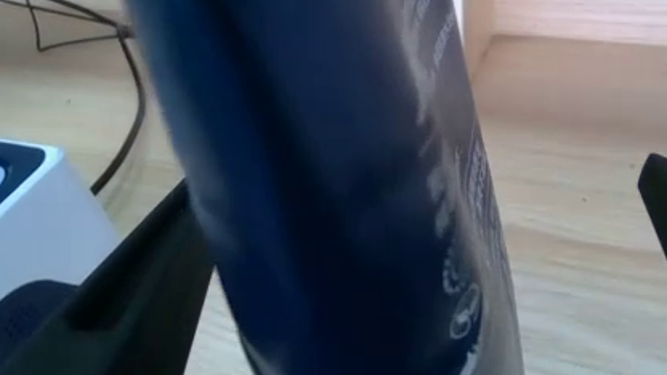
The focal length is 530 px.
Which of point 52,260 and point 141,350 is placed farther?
point 52,260

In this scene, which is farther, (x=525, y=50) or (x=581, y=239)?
(x=525, y=50)

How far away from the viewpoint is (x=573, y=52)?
35.2 centimetres

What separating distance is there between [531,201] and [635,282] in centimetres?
6.4

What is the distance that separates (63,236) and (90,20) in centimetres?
41.1

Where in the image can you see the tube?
(340,196)

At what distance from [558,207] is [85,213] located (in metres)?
0.214

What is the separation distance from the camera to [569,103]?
30.6cm

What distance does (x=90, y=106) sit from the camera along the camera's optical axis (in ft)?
1.369

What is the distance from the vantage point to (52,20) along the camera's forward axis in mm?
587

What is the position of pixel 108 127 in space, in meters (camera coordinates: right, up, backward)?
(-0.154, 0.042, -0.385)

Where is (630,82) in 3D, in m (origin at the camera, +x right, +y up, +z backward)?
(0.190, 0.068, -0.311)

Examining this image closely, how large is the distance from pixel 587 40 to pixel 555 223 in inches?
7.64

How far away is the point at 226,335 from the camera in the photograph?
0.223 meters

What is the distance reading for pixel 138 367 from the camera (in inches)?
3.17

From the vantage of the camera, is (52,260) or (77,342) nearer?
(77,342)

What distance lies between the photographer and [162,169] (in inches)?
13.20

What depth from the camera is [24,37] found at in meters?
0.561
